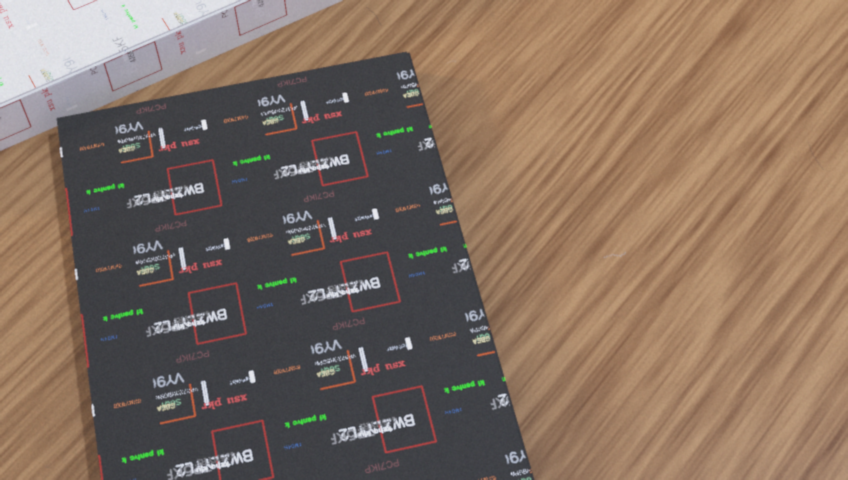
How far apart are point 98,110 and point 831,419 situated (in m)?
0.290

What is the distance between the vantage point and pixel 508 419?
0.485m

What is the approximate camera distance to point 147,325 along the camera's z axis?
506mm

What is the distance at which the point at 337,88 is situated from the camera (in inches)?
22.04

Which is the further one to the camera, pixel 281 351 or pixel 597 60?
pixel 597 60

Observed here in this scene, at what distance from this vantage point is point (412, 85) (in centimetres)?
56.0

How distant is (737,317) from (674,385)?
0.036 m

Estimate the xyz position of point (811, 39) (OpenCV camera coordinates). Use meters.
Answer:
(0.155, -0.080, 0.586)

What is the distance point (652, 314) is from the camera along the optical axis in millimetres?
520

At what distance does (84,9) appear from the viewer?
0.567 meters

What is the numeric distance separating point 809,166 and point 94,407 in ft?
0.908

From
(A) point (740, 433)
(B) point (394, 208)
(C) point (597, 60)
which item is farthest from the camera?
(C) point (597, 60)

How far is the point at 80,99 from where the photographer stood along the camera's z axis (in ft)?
1.848

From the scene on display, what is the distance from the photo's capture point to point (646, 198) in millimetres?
546

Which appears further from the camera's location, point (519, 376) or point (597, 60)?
point (597, 60)

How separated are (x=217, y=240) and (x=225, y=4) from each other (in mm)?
101

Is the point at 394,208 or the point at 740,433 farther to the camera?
the point at 394,208

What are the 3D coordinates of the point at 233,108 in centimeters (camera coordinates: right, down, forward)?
(-7.2, -5.0, 55.5)

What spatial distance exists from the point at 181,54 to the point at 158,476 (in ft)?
0.587

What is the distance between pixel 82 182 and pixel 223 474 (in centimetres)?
13.0

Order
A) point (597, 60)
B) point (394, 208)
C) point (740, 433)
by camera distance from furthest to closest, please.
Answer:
point (597, 60), point (394, 208), point (740, 433)

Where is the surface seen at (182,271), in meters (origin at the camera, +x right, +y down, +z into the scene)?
(-0.085, 0.011, 0.517)

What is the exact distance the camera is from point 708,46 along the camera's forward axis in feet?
1.918
